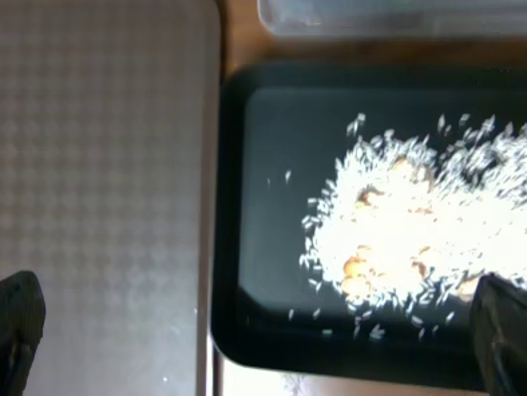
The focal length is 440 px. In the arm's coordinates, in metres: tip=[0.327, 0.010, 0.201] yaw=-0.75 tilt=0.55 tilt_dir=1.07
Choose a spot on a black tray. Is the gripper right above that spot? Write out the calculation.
Black tray: at (289, 106)
Going straight down, the gripper lands at: (297, 234)
Error right in the picture ≈ -0.005 m
Error up in the picture ≈ 0.088 m
Picture right, in the arm's axes = (cos(yaw), sin(yaw)) = (cos(-0.75), sin(-0.75)) = (0.732, -0.682)
Picture up, in the arm's axes = (-sin(yaw), cos(yaw)) = (0.682, 0.732)
Move = error right × picture right + error up × picture up = -0.005 × (0.732, -0.682) + 0.088 × (0.682, 0.732) = (0.056, 0.068) m
New position = tip + move = (0.327, 0.010) + (0.056, 0.068) = (0.383, 0.078) m
Length of the move = √(0.056² + 0.068²) = 0.088 m
Lined up (within 0.02 m)? 0.088 ≥ 0.02, so no
